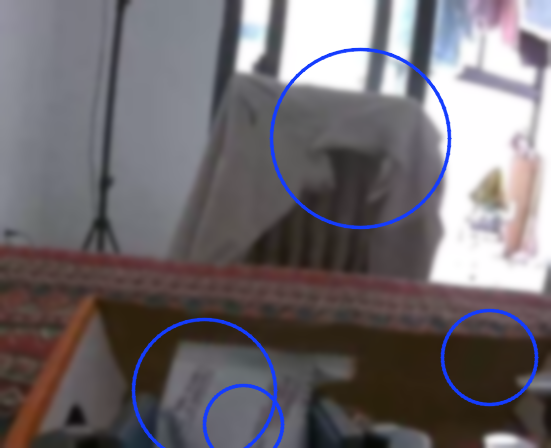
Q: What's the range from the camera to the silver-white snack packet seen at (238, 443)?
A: around 0.13 m
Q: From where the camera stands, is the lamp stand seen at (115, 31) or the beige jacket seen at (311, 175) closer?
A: the beige jacket
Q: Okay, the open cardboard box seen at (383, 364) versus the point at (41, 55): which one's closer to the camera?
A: the open cardboard box seen at (383, 364)
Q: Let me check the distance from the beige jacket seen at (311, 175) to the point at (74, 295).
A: around 0.75 m
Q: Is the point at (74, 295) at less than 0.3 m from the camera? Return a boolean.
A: false
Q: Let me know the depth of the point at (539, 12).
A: around 2.72 m
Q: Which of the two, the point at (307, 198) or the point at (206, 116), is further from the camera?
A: the point at (206, 116)
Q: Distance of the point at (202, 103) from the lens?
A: around 1.86 m
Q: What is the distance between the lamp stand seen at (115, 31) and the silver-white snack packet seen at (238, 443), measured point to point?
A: around 1.60 m
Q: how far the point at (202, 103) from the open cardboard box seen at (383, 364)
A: around 1.63 m
